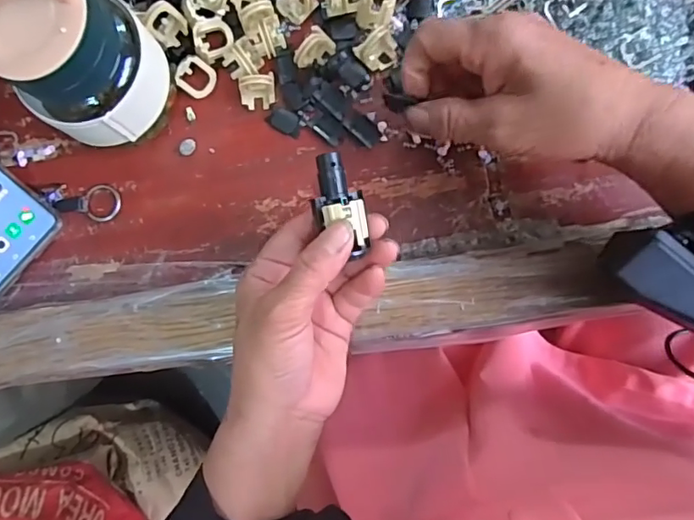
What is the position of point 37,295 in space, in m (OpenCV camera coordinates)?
(-0.208, 0.024, 0.342)

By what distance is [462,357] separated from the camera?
43.0 cm

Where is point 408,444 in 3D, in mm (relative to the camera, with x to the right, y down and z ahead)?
(41, 127, 377)

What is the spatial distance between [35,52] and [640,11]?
31.2cm

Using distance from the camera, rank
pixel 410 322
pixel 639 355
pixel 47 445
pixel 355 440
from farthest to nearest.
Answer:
pixel 47 445 → pixel 639 355 → pixel 355 440 → pixel 410 322

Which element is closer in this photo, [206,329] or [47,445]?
[206,329]

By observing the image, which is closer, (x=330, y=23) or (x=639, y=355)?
(x=330, y=23)

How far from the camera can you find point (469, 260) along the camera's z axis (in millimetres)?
321

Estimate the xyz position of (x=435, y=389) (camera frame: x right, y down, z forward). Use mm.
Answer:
(61, 93, 396)

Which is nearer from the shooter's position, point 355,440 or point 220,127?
point 220,127

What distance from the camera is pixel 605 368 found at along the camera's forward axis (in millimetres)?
437

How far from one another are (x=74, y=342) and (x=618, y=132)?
0.31 meters

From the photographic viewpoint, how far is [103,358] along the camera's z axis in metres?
0.32

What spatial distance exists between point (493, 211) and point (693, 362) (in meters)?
0.18

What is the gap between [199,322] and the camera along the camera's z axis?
324 millimetres

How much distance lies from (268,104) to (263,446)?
0.21 m

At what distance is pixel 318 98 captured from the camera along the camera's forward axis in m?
0.34

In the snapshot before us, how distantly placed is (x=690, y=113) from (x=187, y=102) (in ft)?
0.88

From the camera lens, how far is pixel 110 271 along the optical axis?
0.34m

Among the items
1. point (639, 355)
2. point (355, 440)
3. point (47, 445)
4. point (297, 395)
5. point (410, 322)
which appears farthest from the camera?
point (47, 445)

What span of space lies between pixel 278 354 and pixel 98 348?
14.6 cm

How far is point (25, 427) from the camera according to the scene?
0.70 meters

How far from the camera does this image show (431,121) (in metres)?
0.28
